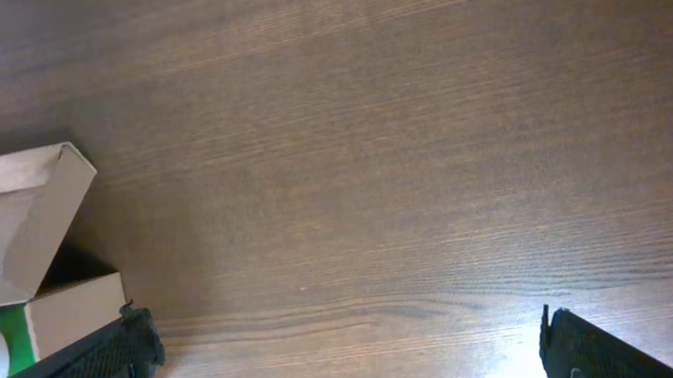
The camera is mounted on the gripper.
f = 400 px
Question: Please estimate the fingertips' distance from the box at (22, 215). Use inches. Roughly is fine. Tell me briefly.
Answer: Close to 15 inches.

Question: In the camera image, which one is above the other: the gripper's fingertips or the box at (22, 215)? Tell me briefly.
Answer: In the camera image, the box at (22, 215) is above the gripper's fingertips.

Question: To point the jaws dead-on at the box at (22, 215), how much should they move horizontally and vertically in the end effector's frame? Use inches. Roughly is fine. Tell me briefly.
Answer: Shift 12 inches left and 4 inches down.

